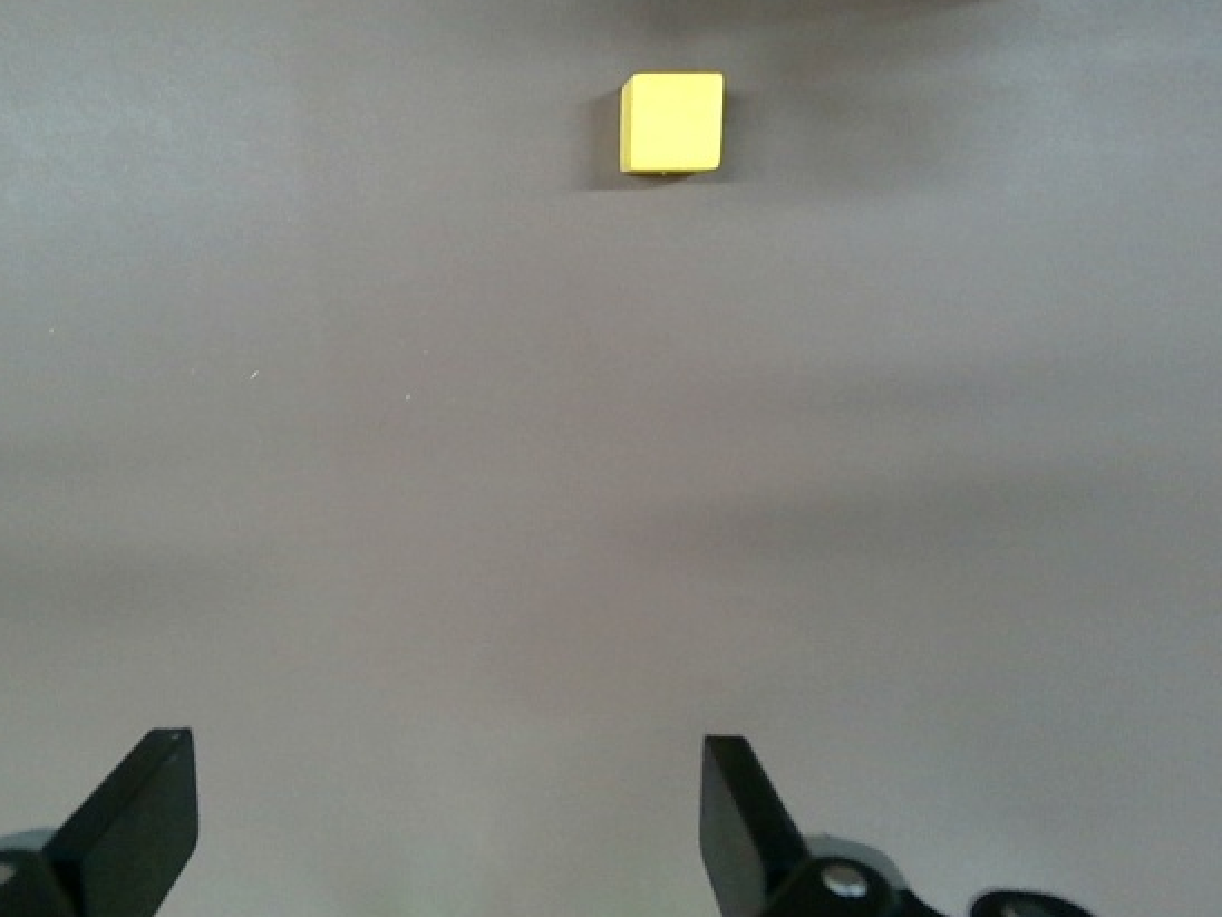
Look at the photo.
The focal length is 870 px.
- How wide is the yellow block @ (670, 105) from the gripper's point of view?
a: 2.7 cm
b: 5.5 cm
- b
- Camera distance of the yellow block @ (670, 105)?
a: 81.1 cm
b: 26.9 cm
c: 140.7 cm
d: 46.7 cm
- d
